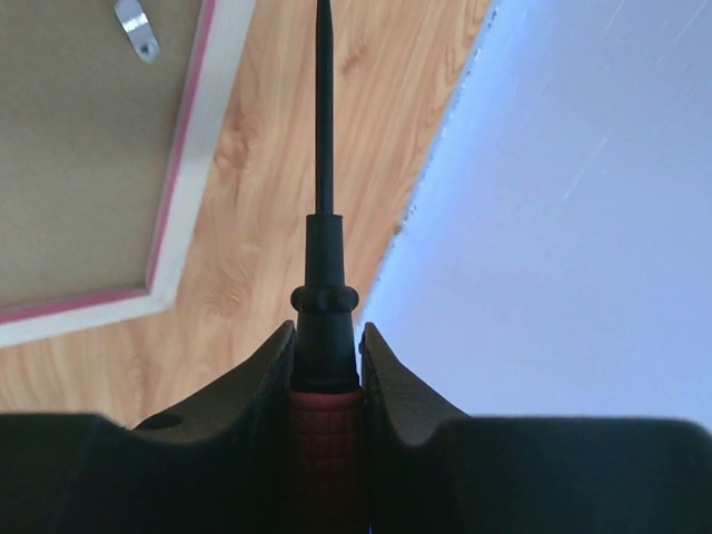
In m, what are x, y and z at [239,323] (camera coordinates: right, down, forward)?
(-0.080, 0.038, 0.326)

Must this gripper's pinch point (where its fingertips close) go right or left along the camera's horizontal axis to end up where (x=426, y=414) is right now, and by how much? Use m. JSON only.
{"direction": "right", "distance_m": 0.019}

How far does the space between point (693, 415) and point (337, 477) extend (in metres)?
0.257

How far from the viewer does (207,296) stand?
28.3cm

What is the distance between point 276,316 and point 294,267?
0.052 meters

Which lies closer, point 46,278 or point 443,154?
point 46,278

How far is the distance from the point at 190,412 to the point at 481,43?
0.936 feet

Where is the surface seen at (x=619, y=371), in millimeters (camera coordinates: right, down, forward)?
(163, 64, 297)

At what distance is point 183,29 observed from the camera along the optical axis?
158mm

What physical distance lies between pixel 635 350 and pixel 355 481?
245 mm

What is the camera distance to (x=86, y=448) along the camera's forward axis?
3.7 cm

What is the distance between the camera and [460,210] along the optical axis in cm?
35.7

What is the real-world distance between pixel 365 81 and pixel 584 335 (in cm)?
20.9

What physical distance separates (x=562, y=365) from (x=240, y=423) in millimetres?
302

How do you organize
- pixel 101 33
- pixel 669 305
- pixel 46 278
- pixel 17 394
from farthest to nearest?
pixel 669 305 > pixel 17 394 > pixel 46 278 > pixel 101 33

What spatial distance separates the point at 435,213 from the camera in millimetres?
374

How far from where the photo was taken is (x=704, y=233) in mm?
241

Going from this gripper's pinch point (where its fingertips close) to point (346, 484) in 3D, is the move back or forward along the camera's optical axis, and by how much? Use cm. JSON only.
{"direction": "back", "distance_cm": 4.4}

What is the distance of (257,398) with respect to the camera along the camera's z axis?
0.085m

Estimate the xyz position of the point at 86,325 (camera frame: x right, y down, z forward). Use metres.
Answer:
(-0.121, 0.026, 0.212)

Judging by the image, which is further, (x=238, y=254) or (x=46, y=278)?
(x=238, y=254)

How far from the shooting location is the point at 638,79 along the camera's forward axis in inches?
9.62

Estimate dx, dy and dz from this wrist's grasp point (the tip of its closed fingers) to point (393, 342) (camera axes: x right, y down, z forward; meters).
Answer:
(0.044, 0.053, 0.309)

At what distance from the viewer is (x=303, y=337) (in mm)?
113

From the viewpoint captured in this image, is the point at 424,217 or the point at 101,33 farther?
the point at 424,217

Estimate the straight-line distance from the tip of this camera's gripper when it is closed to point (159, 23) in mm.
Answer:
112

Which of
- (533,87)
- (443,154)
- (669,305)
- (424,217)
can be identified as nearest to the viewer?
(669,305)
